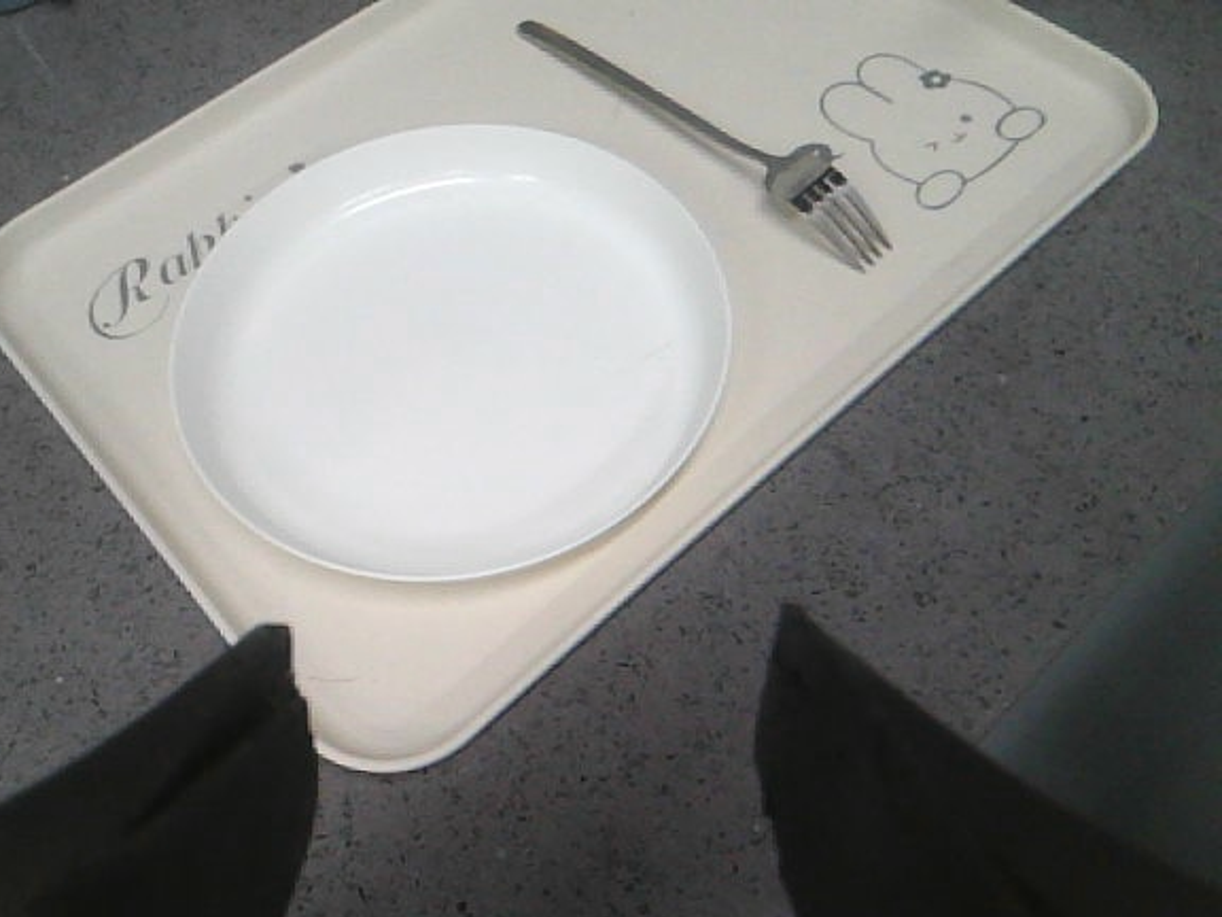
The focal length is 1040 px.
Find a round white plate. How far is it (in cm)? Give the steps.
Position in the image: (450, 349)
Endpoints: (172, 352), (728, 352)
Apparent size = 728 - 172 = 556 px
Actual size ~ 18.3 cm
Distance from the camera = focal length * actual size / apparent size = 1040 * 18.3 / 556 = 34.2 cm
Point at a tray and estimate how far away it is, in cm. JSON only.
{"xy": [408, 667], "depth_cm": 30.2}
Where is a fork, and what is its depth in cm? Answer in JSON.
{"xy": [805, 179], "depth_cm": 37.7}
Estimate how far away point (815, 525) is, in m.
0.315
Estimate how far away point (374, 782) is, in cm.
28.7
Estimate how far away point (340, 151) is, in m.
0.384
